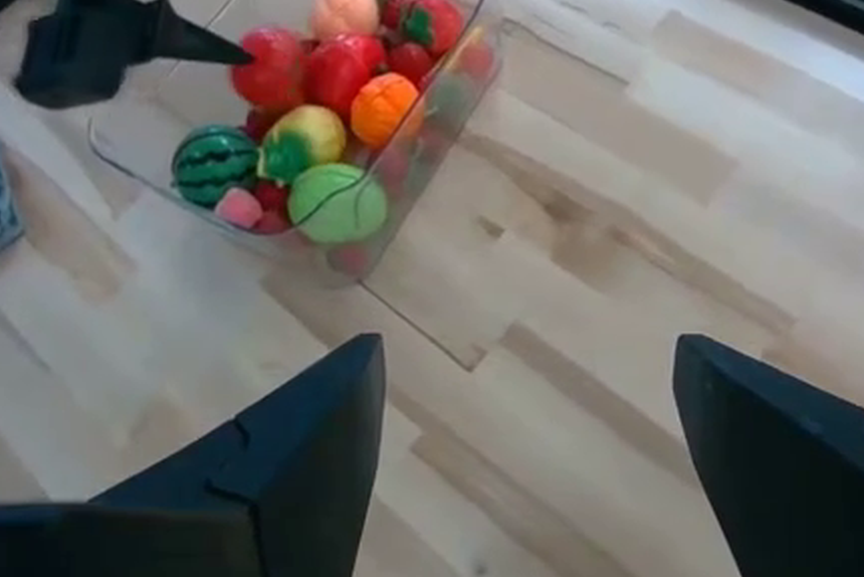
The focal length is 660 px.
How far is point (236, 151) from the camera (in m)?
0.420
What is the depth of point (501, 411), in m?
0.385
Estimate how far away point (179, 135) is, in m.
0.507
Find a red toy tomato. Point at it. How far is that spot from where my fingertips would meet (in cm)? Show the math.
Where the fingertips would meet: pixel (549, 363), depth ≈ 10.9 cm
Red toy tomato: pixel (268, 79), depth ≈ 44.2 cm
Ahead = object depth - fingertip depth = 44.2 - 10.9 = 33.3 cm
Right of the fingertips ≈ -15.8 cm
Down from the fingertips ≈ -13.5 cm
Total distance = √(ahead² + right² + down²) = √(33.3² + (-15.8)² + (-13.5)²) = 39.3 cm
